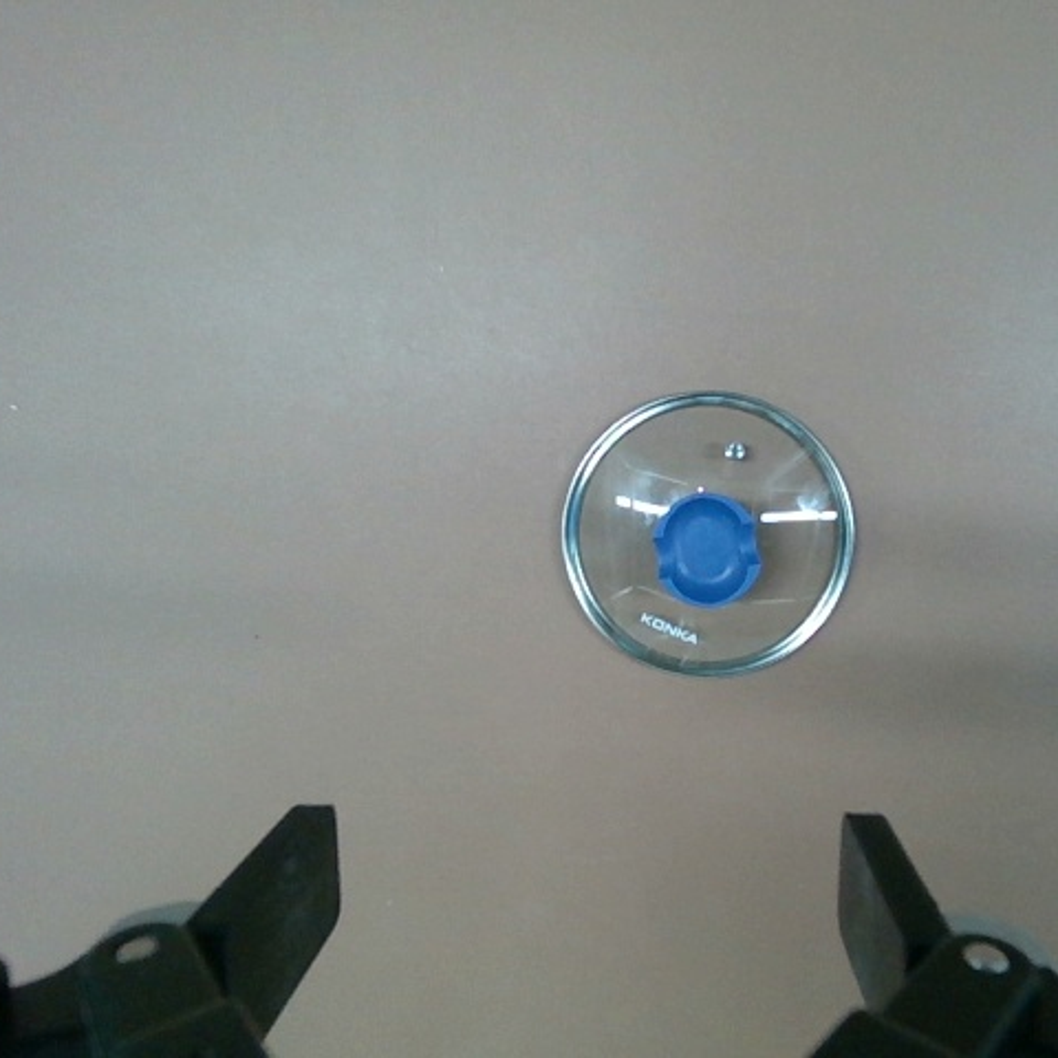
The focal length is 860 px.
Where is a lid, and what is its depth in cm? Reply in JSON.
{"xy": [706, 534], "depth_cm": 45.5}
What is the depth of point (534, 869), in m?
0.553
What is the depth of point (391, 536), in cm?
52.9
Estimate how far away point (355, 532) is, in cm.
53.0
